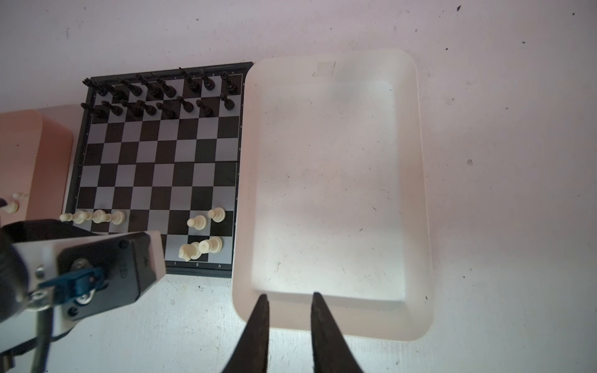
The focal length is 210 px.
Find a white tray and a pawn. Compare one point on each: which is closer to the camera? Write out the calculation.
White tray: pixel (332, 233), depth: about 23.9 cm
Pawn: pixel (117, 109), depth: about 28.6 cm
Comparison: 23.9 < 28.6
Closer: white tray
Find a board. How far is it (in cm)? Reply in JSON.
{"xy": [156, 167], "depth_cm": 26.8}
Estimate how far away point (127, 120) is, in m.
0.287
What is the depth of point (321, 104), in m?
0.268
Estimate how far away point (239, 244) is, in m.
0.223
